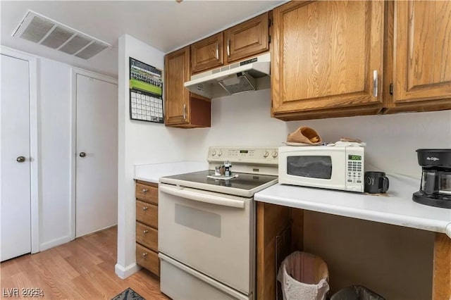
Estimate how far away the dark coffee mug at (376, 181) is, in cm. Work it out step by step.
Edge pixels: (364, 182), (389, 182)
Actual size ≈ 13.1 cm
Apparent size = 389 − 364 = 25 px
Focal length ≈ 190 px
Depth = focal length × actual size / apparent size = 190 × 13.1 / 25 = 99.6 cm
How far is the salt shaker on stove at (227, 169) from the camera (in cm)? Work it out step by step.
Edge pixels: (227, 160), (227, 176)
Actual size ≈ 12.8 cm
Apparent size = 176 − 160 = 16 px
Depth = focal length × actual size / apparent size = 190 × 12.8 / 16 = 152.0 cm
